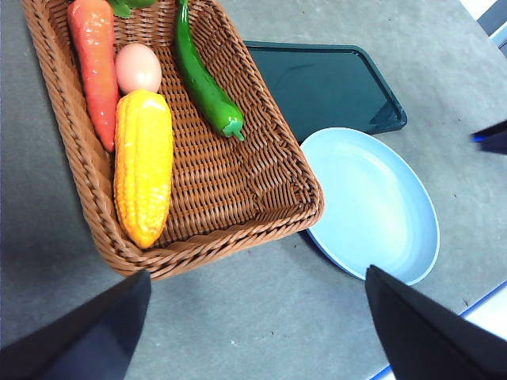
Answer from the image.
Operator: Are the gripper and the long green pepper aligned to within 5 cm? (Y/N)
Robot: N
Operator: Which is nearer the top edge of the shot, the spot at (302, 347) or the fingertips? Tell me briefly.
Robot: The fingertips are nearer the top of the shot than the spot at (302, 347).
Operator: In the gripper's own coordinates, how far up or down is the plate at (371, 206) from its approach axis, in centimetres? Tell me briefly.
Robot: Shift 10.2 cm down.
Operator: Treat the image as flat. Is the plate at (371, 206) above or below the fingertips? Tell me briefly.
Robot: The plate at (371, 206) appears above the fingertips in the image.
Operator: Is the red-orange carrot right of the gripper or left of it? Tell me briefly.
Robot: Left, I think.
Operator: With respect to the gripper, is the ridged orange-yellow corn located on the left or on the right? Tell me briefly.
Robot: My answer: left.
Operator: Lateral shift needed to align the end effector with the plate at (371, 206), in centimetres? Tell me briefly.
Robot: It's 13.7 cm to the right.
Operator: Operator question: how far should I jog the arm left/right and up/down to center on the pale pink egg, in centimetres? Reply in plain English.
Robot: 11.3 cm to the left and 6.0 cm up, then it's aligned.
